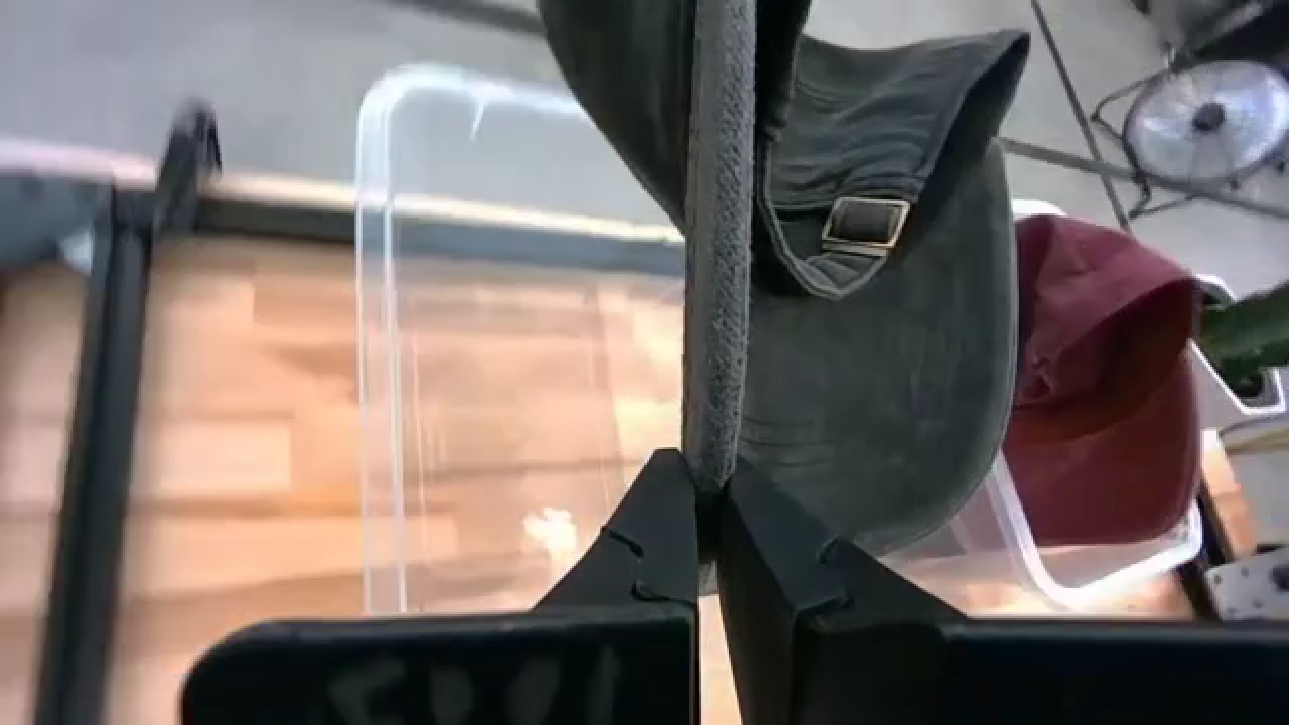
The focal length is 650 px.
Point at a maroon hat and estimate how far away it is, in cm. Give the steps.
Location: (1102, 431)
Endpoints: (1101, 228), (1101, 542)
Apparent size = 542 - 228 = 314 px
True size ≈ 20.2 cm
Depth = focal length × true size / apparent size = 650 × 20.2 / 314 = 41.8 cm
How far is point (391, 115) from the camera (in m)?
0.285
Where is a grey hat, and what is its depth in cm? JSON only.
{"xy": [883, 204], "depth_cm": 18.2}
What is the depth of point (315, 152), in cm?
129.3
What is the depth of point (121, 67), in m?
1.179
